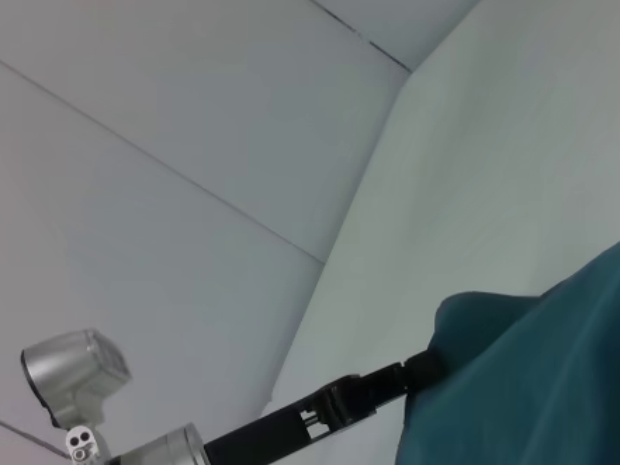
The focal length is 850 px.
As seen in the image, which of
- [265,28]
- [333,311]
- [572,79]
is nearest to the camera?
[572,79]

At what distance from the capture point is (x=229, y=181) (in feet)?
3.76

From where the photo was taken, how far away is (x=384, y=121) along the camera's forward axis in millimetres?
1282

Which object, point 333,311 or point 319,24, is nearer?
point 333,311

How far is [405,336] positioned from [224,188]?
482mm

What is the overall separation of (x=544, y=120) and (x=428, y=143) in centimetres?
30.9

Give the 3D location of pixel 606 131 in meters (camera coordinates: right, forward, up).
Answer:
(0.207, 0.591, 0.071)

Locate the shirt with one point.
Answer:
(619,427)

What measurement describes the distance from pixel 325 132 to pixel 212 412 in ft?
1.46

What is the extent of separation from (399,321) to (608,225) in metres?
0.28

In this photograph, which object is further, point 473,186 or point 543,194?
point 473,186

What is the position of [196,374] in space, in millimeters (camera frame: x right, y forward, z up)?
(-136, 1022, -170)

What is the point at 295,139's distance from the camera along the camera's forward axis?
1.21 metres

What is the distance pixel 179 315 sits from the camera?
3.431 feet

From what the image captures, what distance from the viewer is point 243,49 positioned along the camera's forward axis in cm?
121.7

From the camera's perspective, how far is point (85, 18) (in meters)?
1.14

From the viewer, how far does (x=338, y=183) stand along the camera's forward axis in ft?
3.98

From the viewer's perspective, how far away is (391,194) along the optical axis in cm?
103.6
